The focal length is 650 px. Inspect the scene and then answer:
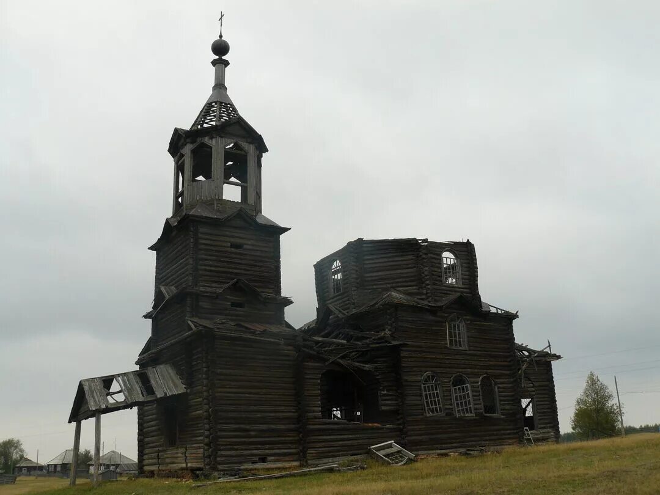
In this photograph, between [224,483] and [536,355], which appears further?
[536,355]

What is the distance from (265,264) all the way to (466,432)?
547 inches

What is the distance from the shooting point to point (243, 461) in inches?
1016

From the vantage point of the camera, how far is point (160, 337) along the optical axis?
31.7 m

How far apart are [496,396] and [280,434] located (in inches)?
556

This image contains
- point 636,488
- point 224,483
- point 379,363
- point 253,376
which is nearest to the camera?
point 636,488

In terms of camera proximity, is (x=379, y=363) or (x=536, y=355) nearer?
(x=379, y=363)

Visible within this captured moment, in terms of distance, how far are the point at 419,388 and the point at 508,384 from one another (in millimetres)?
6485

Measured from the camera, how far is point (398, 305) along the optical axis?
33594 mm

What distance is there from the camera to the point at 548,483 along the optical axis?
1797cm

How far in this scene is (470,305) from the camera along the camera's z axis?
36.1 m

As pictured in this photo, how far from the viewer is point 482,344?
36.1 metres

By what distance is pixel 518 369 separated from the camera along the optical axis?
1667 inches

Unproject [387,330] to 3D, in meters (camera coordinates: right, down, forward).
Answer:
(2.98, 4.28, 33.31)

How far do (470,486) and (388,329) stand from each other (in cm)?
1549

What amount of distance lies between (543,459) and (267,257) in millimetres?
15180

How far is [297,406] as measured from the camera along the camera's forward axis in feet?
92.2

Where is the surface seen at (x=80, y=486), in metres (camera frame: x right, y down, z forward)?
(-9.99, 9.60, 25.88)

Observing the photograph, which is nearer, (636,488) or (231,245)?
(636,488)

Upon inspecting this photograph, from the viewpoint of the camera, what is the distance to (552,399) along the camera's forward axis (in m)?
43.9

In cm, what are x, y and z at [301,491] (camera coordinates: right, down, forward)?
(-84, 720, 1908)

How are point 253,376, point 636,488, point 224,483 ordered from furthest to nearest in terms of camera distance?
1. point 253,376
2. point 224,483
3. point 636,488

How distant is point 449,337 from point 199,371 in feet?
47.6
